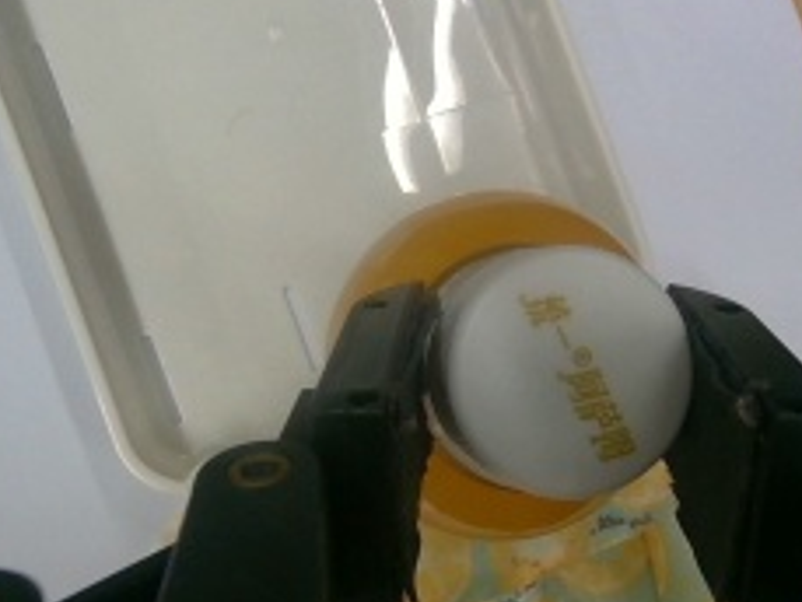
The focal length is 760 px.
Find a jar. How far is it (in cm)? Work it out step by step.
Pixel: (551, 376)
Edge pixels: (429, 372), (691, 372)
Apparent span = 691 - 429 = 262 px
Actual span ~ 3.1 cm
Distance from the camera = focal length * actual span / apparent span = 760 * 3.1 / 262 = 9.0 cm
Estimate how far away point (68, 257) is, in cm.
25.9
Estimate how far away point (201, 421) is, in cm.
28.4
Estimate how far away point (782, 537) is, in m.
0.08
